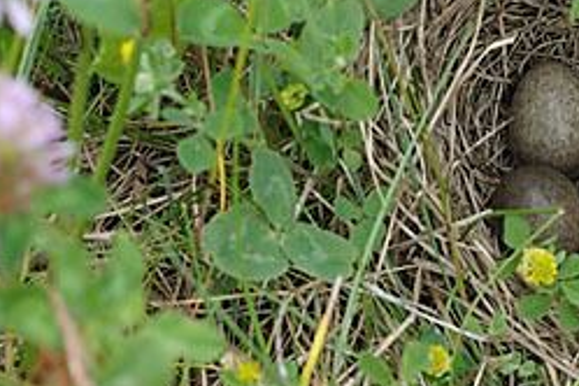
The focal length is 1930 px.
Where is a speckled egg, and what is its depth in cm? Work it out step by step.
Location: (554, 119)
Opposite edges: (542, 61), (566, 175)
Apparent span = √((566 - 542)² + (175 - 61)²) = 116 px
Real span ≈ 2.2 cm
Distance = focal length × real span / apparent span = 1930 × 2.2 / 116 = 36.6 cm
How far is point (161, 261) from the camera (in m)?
0.323
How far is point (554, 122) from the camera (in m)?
0.360
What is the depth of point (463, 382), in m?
0.322
